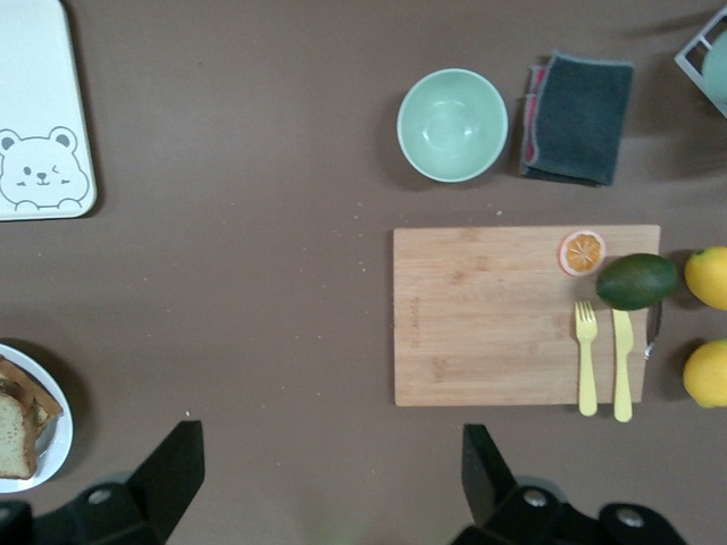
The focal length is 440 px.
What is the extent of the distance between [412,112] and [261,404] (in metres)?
0.429

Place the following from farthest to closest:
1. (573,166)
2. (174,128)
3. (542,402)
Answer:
(542,402), (174,128), (573,166)

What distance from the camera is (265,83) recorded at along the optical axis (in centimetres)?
52.8

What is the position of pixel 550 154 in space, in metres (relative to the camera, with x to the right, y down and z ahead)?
(0.210, -0.137, 0.500)

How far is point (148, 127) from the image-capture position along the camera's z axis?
0.542 m

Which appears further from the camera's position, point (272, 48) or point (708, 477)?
point (708, 477)

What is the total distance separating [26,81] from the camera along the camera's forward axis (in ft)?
1.752

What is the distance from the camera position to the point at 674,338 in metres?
0.575

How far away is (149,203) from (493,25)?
474 millimetres

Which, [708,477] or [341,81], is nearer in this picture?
[341,81]

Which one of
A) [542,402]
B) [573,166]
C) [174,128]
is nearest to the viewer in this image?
[573,166]

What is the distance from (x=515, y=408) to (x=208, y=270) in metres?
0.452

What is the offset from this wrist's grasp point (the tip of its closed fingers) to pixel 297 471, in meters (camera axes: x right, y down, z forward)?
(-0.089, 0.224, 0.464)

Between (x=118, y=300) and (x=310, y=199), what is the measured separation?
11.59 inches

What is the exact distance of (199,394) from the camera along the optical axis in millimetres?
609

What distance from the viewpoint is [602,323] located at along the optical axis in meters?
0.559

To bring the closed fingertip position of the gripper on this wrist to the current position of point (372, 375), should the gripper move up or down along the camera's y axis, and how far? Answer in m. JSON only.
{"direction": "down", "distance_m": 0.077}

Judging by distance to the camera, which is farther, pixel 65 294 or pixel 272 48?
pixel 65 294

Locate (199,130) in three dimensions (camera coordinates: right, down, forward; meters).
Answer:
(-0.207, -0.179, 0.541)

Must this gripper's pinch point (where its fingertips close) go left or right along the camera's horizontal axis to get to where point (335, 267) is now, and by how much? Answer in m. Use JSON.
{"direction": "left", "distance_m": 0.029}

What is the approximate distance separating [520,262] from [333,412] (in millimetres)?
321

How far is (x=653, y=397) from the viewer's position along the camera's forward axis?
1.939 ft

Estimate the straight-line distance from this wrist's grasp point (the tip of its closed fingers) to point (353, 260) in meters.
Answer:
0.410

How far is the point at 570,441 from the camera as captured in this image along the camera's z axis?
0.606m

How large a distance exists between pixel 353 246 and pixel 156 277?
0.265m

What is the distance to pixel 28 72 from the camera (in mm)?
532

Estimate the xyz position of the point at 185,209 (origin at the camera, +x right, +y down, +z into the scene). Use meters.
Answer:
(-0.231, -0.083, 0.560)
